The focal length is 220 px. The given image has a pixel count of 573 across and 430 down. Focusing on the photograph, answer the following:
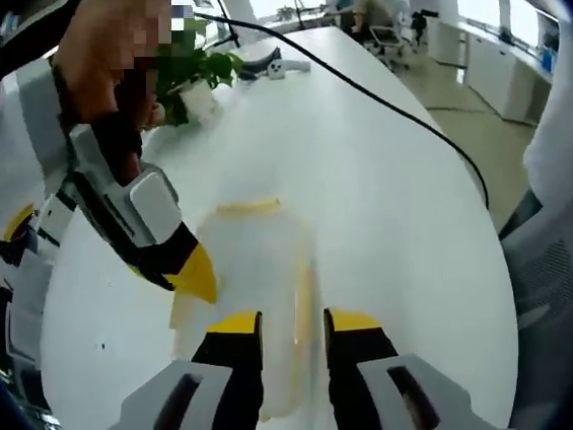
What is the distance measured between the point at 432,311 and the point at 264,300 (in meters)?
0.175

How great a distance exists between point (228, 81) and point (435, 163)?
1.767 ft

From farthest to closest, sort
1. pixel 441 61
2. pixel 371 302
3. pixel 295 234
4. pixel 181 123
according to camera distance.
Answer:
pixel 441 61 → pixel 181 123 → pixel 295 234 → pixel 371 302

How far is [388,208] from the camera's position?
0.236m

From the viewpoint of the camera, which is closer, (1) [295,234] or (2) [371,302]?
(2) [371,302]

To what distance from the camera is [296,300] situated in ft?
0.683

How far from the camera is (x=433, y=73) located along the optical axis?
190.5 cm

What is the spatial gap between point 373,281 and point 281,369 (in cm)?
12.7

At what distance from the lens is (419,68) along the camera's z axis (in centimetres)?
203.4

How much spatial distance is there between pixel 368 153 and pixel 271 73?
0.459 m

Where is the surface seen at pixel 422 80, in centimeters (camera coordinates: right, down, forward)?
(162.6, -161.0, 182.6)

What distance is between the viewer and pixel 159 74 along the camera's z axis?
32.8 cm

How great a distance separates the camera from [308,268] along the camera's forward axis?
0.735ft

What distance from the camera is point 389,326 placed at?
167mm

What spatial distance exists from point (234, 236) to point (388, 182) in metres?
0.213

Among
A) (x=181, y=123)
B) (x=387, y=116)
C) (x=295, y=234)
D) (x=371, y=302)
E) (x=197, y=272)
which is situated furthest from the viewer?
(x=181, y=123)

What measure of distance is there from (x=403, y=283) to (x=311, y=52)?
0.887m

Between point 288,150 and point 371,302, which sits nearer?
point 371,302

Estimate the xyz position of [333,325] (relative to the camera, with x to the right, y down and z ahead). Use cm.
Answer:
(2.1, 5.1, 8.8)

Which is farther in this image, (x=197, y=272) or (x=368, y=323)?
(x=197, y=272)

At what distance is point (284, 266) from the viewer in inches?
9.17

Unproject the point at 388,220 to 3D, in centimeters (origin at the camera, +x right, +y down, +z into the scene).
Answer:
(11.7, 0.7, 22.8)

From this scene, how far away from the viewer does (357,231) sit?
0.232 meters
